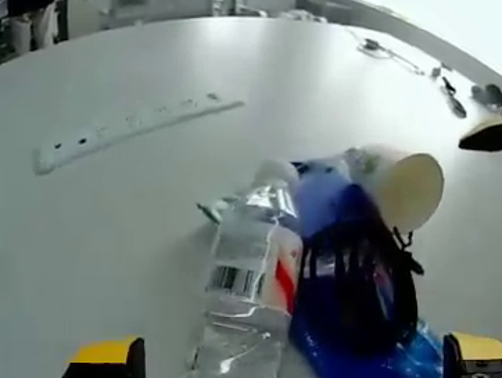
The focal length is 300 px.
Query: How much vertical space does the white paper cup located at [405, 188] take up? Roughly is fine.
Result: 9 cm
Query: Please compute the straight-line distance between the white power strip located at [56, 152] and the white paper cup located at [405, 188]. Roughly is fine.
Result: 36 cm
